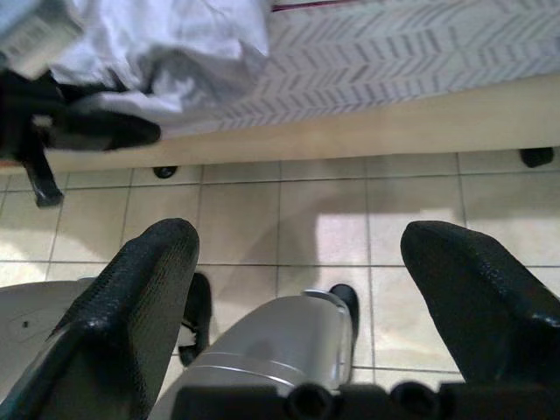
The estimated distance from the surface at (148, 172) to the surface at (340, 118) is 51.9 centimetres.
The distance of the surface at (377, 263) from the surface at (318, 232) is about 13.0 centimetres.
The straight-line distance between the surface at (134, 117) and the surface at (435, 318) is 29.6 centimetres.
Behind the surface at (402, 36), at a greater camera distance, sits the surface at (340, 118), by 13.5 centimetres.
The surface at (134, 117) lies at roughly 30.9 centimetres from the camera.
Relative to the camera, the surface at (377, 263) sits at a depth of 68.2 centimetres.
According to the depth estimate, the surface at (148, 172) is 84.9 centimetres from the camera.
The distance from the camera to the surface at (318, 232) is 72.3 centimetres.
